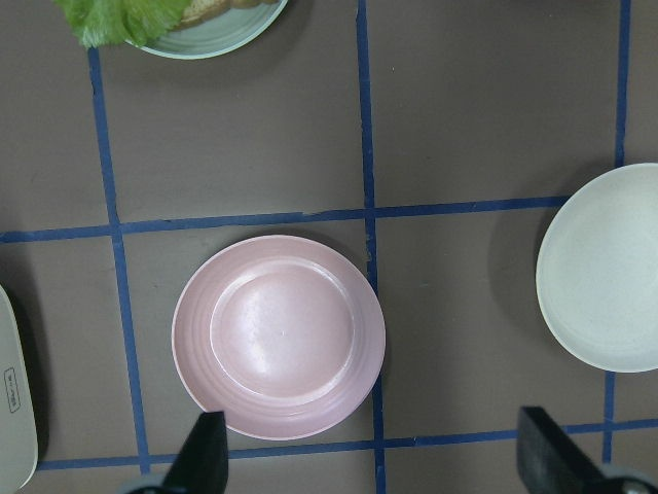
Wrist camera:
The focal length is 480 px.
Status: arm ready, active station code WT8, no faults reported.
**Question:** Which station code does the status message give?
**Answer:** The active station code is WT8.

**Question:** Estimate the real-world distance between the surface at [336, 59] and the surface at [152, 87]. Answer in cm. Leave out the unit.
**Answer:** 17.1

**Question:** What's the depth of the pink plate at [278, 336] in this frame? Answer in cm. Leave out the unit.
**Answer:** 47.5

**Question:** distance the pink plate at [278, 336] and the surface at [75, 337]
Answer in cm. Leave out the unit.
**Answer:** 20.1

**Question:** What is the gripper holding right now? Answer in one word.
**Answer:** Nothing

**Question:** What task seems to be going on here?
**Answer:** The robot seems to be arranging food and dishes on a table.

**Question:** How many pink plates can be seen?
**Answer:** Just one pink plate

